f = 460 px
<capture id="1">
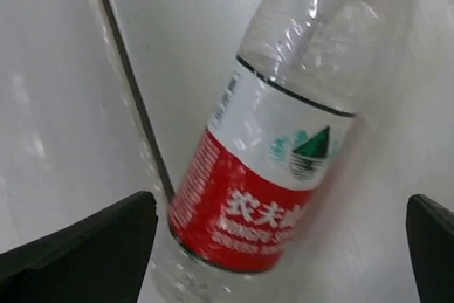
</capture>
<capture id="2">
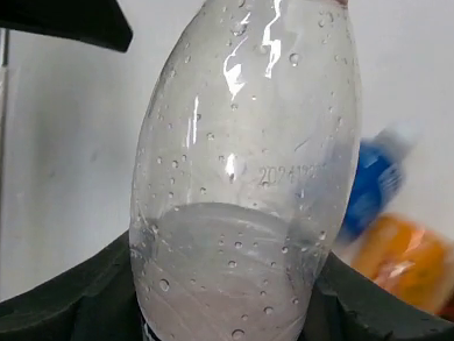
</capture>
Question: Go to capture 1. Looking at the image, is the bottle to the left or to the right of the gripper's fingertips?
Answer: right

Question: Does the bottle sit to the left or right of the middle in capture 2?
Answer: right

